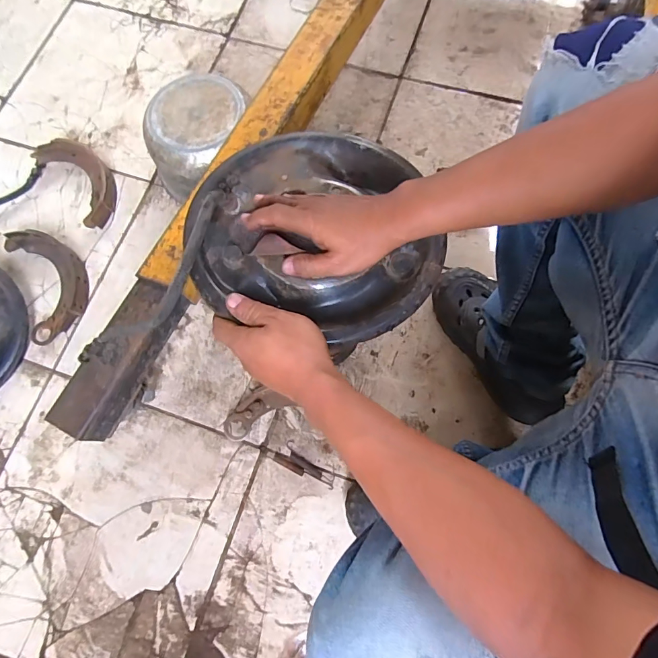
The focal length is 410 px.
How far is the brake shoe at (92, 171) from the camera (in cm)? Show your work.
Edge pixels: (41, 144), (104, 226)
Physical size across the view ≈ 20.5 cm
Size in pixels = √((104 - 41)² + (226 - 144)²) = 103 px
Depth = focal length × physical size / size in pixels = 410 × 20.5 / 103 = 81.6 cm
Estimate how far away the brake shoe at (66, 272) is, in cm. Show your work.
Edge pixels: (15, 231), (49, 343)
Physical size across the view ≈ 21.6 cm
Size in pixels = √((49 - 15)² + (343 - 231)²) = 117 px
Depth = focal length × physical size / size in pixels = 410 × 21.6 / 117 = 75.7 cm
